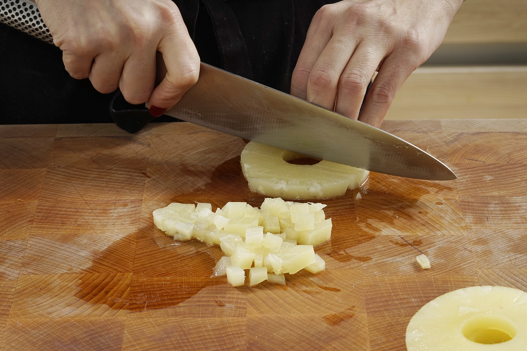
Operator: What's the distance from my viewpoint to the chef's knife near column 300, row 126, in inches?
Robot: That's 19.7 in.
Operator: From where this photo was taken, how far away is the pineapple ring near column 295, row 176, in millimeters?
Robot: Its depth is about 501 mm.
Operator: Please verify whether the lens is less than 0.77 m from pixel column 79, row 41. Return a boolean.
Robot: true
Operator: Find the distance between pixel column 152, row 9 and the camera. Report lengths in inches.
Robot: 18.3 in from the camera.
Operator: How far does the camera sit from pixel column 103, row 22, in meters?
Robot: 0.461 m, roughly.
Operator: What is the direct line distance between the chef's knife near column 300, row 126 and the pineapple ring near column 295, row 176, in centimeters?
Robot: ~3.4 cm
